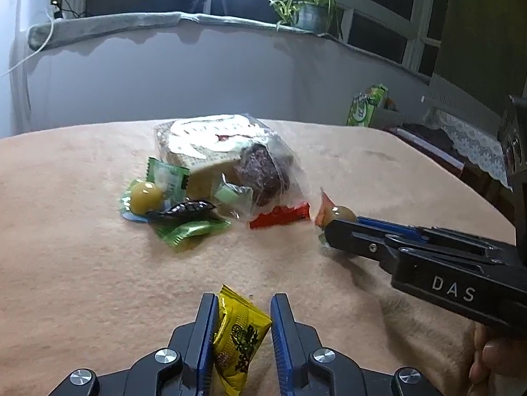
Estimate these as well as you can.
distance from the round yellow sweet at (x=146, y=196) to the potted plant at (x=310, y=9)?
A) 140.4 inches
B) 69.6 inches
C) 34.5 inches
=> C
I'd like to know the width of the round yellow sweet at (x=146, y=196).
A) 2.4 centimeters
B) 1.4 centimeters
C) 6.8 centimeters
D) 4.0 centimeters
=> A
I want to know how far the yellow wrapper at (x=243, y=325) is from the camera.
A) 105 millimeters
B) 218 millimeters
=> A
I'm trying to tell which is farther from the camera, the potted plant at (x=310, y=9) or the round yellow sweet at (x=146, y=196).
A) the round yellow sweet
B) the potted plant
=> B
